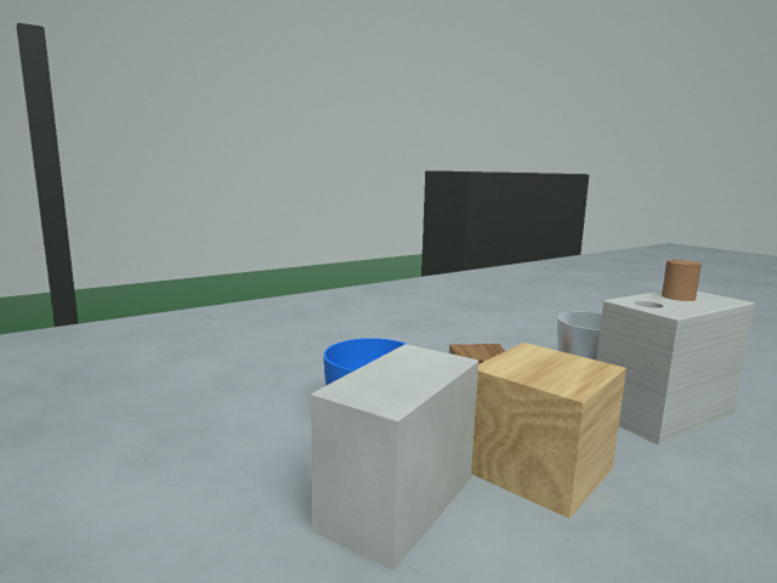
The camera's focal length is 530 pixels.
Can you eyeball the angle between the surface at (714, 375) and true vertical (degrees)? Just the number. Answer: 0
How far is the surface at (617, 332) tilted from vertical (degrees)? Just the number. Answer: 0
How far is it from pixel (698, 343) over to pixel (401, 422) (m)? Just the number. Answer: 0.210
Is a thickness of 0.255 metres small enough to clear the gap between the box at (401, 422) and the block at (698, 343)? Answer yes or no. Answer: no
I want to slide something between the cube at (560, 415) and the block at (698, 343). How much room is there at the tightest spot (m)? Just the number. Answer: 0.045
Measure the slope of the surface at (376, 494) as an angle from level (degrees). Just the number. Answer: 90
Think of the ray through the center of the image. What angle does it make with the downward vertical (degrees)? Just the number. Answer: 77
